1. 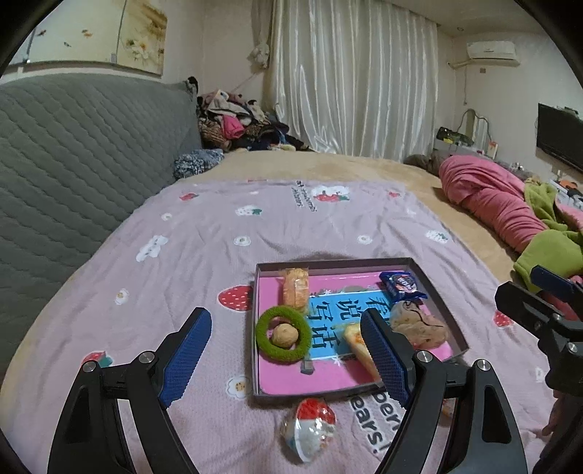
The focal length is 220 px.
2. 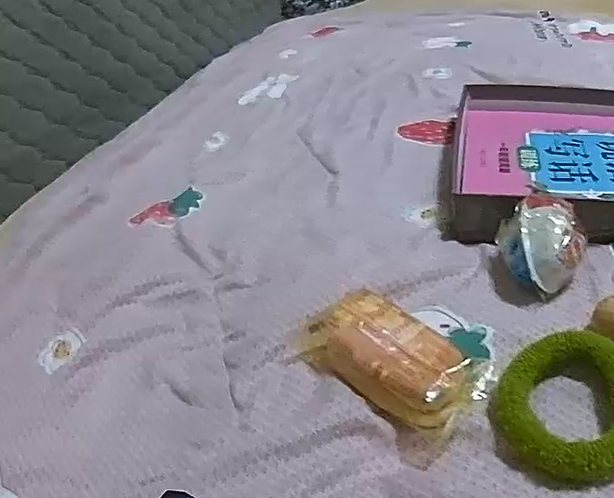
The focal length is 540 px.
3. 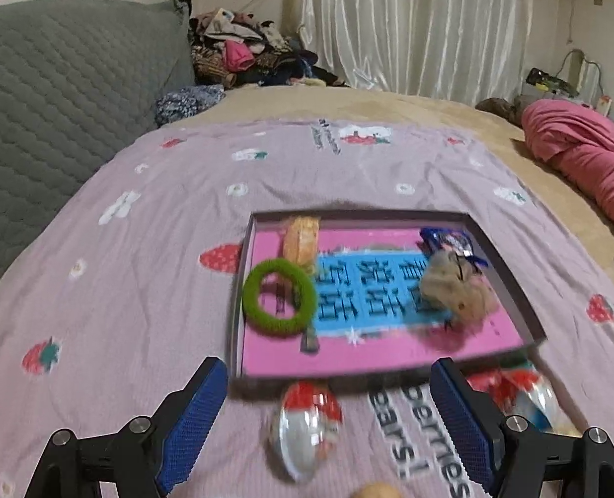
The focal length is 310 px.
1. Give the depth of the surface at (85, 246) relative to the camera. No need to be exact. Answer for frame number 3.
The depth is 0.38 metres.
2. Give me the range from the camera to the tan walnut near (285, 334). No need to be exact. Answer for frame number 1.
I'd say 0.27 metres.
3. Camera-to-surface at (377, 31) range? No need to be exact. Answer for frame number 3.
Close to 1.92 metres.
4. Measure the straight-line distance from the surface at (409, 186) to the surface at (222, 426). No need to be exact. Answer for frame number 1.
Roughly 1.11 metres in a straight line.
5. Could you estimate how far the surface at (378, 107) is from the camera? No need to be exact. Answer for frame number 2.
Around 0.57 metres.
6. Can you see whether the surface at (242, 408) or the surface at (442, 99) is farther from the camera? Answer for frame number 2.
Farther: the surface at (442, 99)
